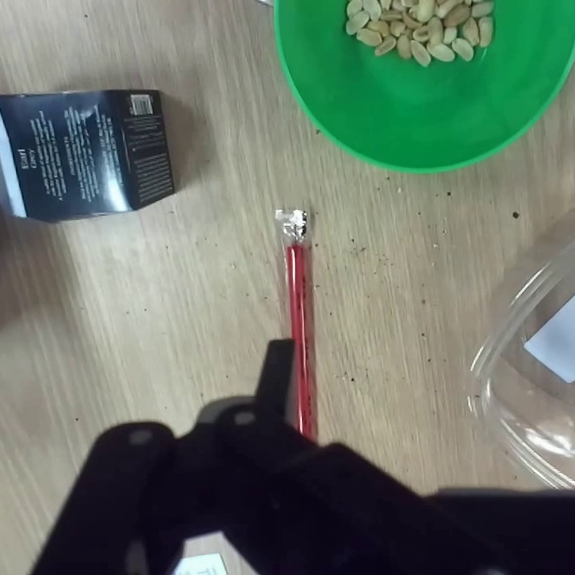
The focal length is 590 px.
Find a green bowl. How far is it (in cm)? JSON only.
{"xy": [423, 120], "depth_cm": 35.6}
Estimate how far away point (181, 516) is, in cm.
11.2
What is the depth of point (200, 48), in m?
0.370
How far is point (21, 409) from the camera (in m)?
0.478
